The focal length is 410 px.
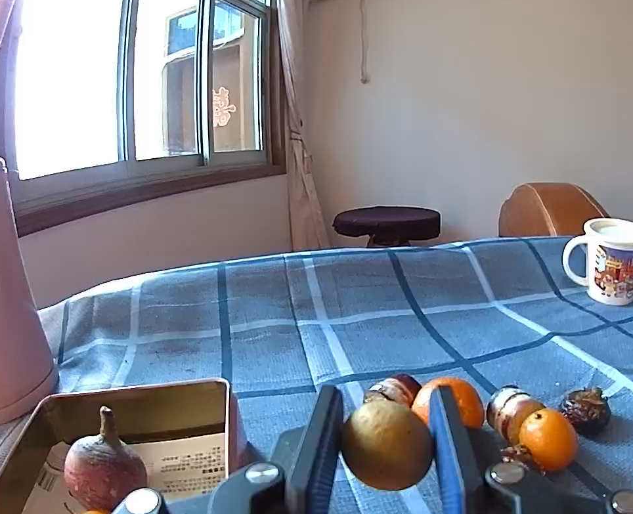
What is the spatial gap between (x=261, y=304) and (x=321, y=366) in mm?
119

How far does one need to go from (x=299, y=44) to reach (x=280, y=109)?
0.430 meters

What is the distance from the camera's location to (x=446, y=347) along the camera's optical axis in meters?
0.362

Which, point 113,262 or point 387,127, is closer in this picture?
point 113,262

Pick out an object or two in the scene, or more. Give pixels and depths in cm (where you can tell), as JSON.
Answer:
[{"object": "purple passion fruit", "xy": [104, 471], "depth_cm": 17.2}, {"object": "desk", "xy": [331, 320], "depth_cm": 41.8}, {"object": "round yellow-brown fruit", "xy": [387, 454], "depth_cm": 9.2}, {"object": "tin box", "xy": [35, 503]}]

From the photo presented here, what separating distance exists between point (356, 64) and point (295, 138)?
0.667m

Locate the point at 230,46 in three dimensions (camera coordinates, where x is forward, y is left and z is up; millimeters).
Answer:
(2042, 531, 1196)

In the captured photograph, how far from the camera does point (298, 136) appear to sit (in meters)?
2.463

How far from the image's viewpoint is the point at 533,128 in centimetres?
216.9

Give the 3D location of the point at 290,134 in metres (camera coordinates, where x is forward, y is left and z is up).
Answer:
(2.454, 0.179, 0.772)

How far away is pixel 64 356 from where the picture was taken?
37.9cm

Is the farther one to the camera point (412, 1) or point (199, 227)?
point (412, 1)

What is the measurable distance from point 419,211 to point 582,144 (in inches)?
46.26

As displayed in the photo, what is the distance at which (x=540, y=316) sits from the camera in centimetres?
40.0

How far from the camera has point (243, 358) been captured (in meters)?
0.368

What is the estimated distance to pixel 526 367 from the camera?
1.007 feet

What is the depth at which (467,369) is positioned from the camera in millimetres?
319

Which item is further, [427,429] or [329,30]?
[329,30]
